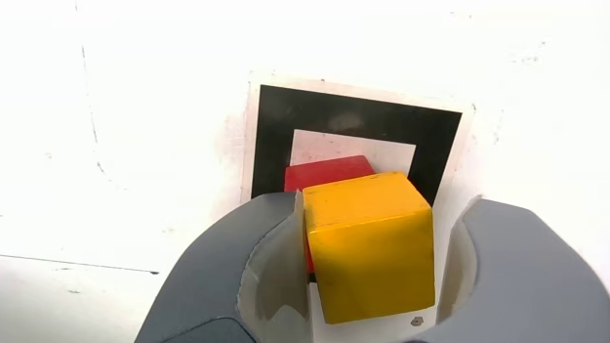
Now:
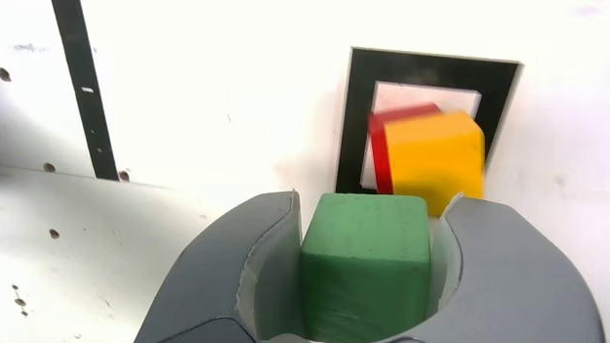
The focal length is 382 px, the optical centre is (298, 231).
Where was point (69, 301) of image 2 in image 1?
out of view
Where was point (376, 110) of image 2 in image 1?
[294, 164]
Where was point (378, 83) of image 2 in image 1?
[296, 132]
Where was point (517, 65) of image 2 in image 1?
[462, 115]
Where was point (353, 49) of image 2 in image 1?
[261, 86]
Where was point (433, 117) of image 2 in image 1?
[366, 183]
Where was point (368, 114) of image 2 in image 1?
[285, 169]
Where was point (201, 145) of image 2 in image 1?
[60, 202]
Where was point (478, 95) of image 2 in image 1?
[416, 149]
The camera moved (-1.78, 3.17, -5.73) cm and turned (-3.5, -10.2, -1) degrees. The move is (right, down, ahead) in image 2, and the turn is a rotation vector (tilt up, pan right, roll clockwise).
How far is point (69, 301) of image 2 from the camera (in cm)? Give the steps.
In image 1: out of view, so can't triangulate
Depth by eye ~ 38.3 cm
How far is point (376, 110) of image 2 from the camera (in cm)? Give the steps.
In image 1: (294, 164)
Lens distortion: small
Without the rotation = (294, 164) rotated by (3.5, 10.2, 1) degrees = (364, 139)
Disparity in y = 139 - 110 = 29 px
Pixels from centre = 139 - 231 = -92 px
Depth = (focal length * move down - pixels from centre * move ahead) / disparity = (382 * 3.17 - (-92) * (-5.73)) / 29 = (1210.94 - 527.16) / 29 = 683.78 / 29 = 23.6 cm
